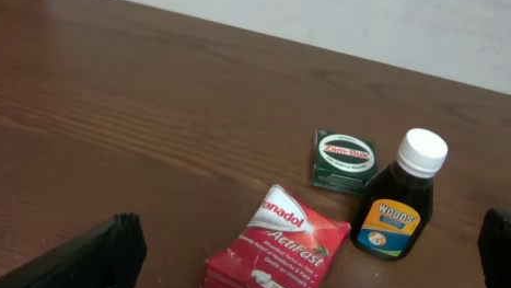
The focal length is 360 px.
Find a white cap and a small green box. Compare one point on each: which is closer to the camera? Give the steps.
White cap: pixel (421, 157), depth ≈ 23.0 cm
Small green box: pixel (343, 164), depth ≈ 33.5 cm
Compare the depths: 23.0 < 33.5
Answer: white cap
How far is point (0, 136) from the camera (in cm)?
31.8
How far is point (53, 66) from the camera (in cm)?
42.5
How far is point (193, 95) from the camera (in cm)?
42.8
